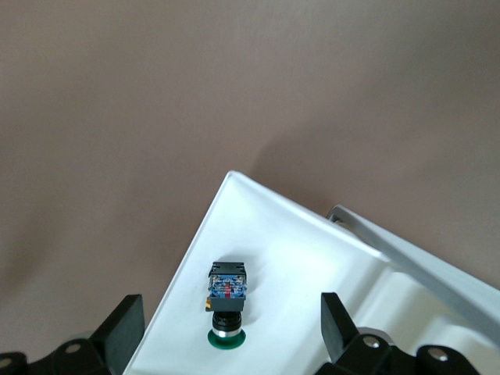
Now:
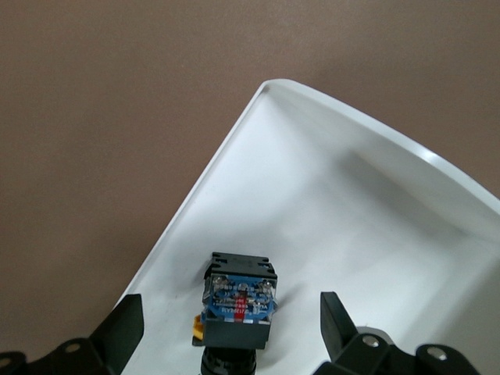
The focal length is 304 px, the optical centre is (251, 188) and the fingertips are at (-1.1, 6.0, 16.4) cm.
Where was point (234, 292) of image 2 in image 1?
[223, 283]
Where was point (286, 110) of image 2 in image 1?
[243, 186]
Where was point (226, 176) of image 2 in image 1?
[216, 222]
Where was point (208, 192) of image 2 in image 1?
[207, 230]
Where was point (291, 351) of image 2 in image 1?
[263, 314]
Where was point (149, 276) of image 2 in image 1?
[181, 277]
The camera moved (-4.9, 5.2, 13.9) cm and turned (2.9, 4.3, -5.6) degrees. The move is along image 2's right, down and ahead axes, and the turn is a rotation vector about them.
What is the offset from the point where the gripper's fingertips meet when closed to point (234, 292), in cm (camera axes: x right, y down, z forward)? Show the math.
In image 1: (223, 283)
Lens distortion: small
Without the rotation = (223, 283) rotated by (-2.9, -4.3, 5.6) degrees = (189, 297)
Parallax in x = 189 - 234 = -45 px
Pixels from centre = 189 - 251 = -62 px
Depth = (focal length * move right - pixels from centre * move ahead) / parallax = (304 * (-4.9) - (-62) * 13.9) / (-45) = (-1489.6 - (-861.8)) / (-45) = -627.8 / (-45) = 14.0 cm
Right of the camera = (x - centre x) * depth / focal length = (234 - 251) * 14.0 / 304 = -0.8 cm
Down from the camera = (y - centre y) * depth / focal length = (292 - 188) * 14.0 / 304 = 4.8 cm
Offset = (right, down, depth) - fingertips = (-0.8, 4.8, 14.0) - (-1.1, 6.0, 16.4) = (0.3, -1.2, -2.4) cm
Between the fingers? maybe
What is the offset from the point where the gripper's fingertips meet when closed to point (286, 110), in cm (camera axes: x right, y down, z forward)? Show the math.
In image 1: (243, 186)
Lens distortion: small
Without the rotation = (243, 186) rotated by (-2.9, -4.3, 5.6) degrees = (220, 200)
Parallax in y = 200 - 110 = 90 px
Pixels from centre = 200 - 188 = 12 px
Depth = (focal length * move down - pixels from centre * move ahead) / parallax = (304 * 5.2 - 12 * 13.9) / 90 = (1580.8 - 166.8) / 90 = 1414 / 90 = 15.7 cm
Right of the camera = (x - centre x) * depth / focal length = (286 - 251) * 15.7 / 304 = 1.8 cm
Down from the camera = (y - centre y) * depth / focal length = (110 - 188) * 15.7 / 304 = -4.0 cm
Offset = (right, down, depth) - fingertips = (1.8, -4.0, 15.7) - (-1.1, 6.0, 16.4) = (2.9, -10.0, -0.7) cm
Between the fingers? no
